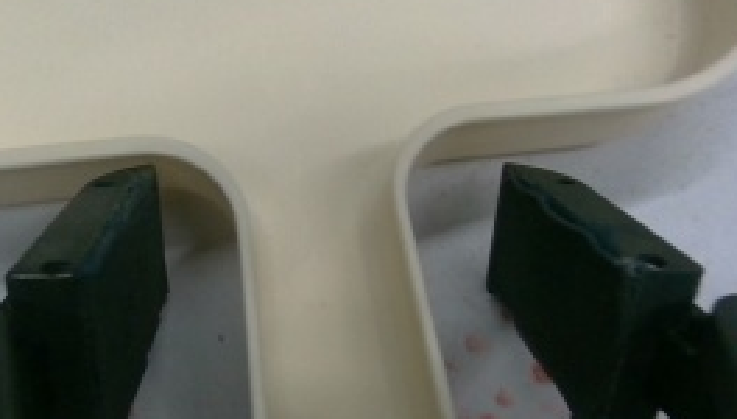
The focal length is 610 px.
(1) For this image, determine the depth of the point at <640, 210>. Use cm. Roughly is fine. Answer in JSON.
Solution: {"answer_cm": 12}
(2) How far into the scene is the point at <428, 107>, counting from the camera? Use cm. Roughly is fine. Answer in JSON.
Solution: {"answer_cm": 11}
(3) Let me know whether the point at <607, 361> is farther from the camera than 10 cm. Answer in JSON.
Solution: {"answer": false}
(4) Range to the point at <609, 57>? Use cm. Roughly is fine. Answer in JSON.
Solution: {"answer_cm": 12}
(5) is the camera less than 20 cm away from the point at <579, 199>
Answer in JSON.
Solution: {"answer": true}
